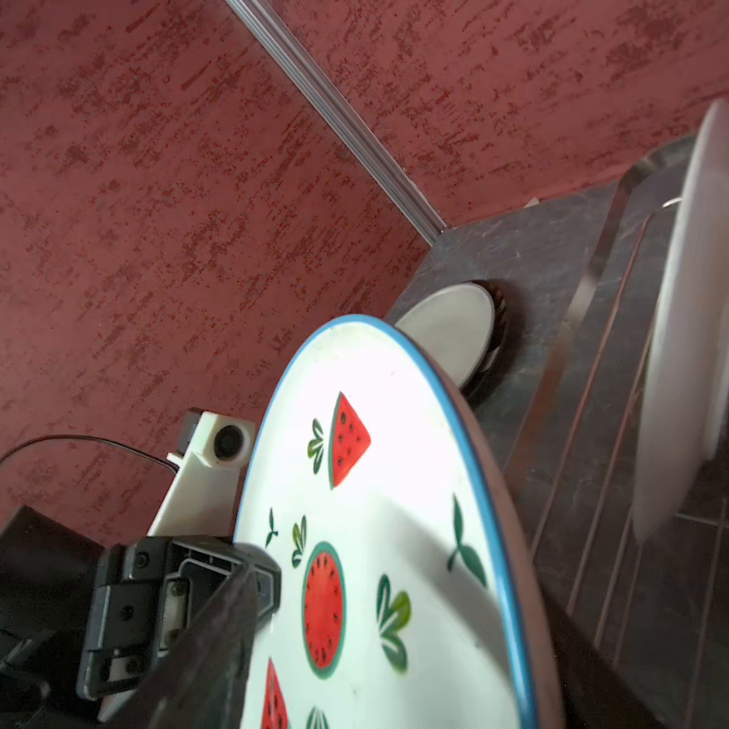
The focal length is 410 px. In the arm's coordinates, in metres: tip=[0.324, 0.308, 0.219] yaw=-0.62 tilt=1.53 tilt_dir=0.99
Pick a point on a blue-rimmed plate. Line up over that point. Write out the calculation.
Blue-rimmed plate: at (403, 636)
Where the gripper would land: (416, 618)
Offset right in the image ≈ -0.009 m
Offset up in the image ≈ 0.001 m
Image right, in the arm's axes = (cos(yaw), sin(yaw)) = (cos(-0.62), sin(-0.62)) = (0.814, -0.581)
Image up, in the arm's axes = (-sin(yaw), cos(yaw)) = (0.581, 0.814)
Move = offset right × image right + offset up × image up = -0.009 × (0.814, -0.581) + 0.001 × (0.581, 0.814) = (-0.007, 0.006) m
Goal = tip + move = (0.324, 0.308) + (-0.007, 0.006) = (0.317, 0.314) m
Length of the move = √((-0.007)² + 0.006²) = 0.009 m
Lined up to begin with (within 0.02 m)? 0.009 < 0.02, so yes
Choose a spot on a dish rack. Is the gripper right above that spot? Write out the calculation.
Dish rack: at (711, 611)
Where the gripper would land: (416, 618)
Offset right in the image ≈ 0.040 m
Offset up in the image ≈ 0.057 m
Image right, in the arm's axes = (cos(yaw), sin(yaw)) = (cos(-0.62), sin(-0.62)) = (0.814, -0.581)
Image up, in the arm's axes = (-sin(yaw), cos(yaw)) = (0.581, 0.814)
Move = offset right × image right + offset up × image up = 0.040 × (0.814, -0.581) + 0.057 × (0.581, 0.814) = (0.066, 0.023) m
Goal = tip + move = (0.324, 0.308) + (0.066, 0.023) = (0.390, 0.331) m
Length of the move = √(0.066² + 0.023²) = 0.070 m
Lined up (within 0.02 m)? 0.070 ≥ 0.02, so no
